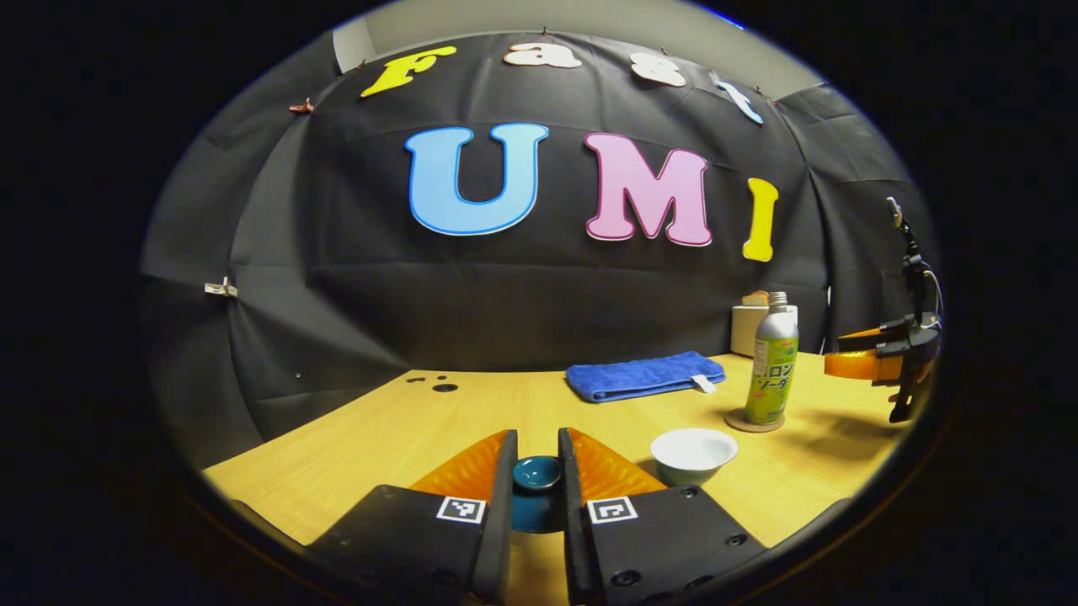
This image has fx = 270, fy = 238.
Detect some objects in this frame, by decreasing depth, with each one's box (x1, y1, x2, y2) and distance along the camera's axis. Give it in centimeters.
- white box: [730, 306, 798, 357]; 65.3 cm
- pink letter M: [584, 133, 712, 247]; 56.2 cm
- blue letter U: [405, 123, 549, 236]; 53.6 cm
- blue towel: [566, 352, 725, 402]; 50.6 cm
- white bowl: [650, 428, 738, 485]; 19.4 cm

